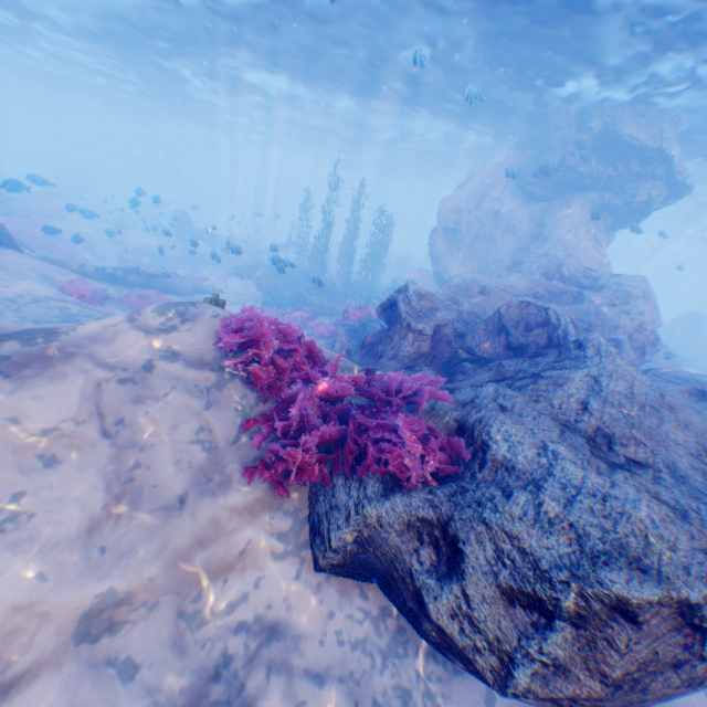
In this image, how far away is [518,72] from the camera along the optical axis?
15.6 m

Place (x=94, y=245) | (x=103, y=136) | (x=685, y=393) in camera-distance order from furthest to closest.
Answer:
(x=103, y=136) → (x=94, y=245) → (x=685, y=393)

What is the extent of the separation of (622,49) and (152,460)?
19.0 metres

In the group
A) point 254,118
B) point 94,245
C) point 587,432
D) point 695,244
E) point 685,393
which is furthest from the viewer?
point 695,244

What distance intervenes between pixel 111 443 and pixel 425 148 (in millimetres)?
35045

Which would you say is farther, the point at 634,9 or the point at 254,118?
the point at 254,118

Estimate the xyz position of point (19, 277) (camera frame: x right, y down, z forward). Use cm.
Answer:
(-1111, -252, 1175)

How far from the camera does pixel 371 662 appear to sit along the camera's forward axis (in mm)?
3732

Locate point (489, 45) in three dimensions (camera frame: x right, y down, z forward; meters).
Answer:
(5.45, -12.29, 14.12)

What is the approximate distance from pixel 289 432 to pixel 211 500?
121 cm

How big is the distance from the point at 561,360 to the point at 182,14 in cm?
2272

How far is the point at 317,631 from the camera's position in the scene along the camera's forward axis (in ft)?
12.3

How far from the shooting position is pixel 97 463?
3836mm

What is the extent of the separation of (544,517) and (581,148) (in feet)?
66.0

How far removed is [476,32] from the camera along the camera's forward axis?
13445 millimetres

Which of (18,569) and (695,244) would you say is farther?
(695,244)

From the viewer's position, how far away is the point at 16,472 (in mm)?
3492

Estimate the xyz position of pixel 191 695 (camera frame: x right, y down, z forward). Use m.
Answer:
(-1.39, 2.94, 3.04)

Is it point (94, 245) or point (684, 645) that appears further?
point (94, 245)

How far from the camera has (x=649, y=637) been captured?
298 centimetres

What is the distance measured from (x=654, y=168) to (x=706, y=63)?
4156 millimetres

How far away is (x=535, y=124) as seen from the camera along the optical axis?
20250 mm

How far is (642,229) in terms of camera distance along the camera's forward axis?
5053 cm
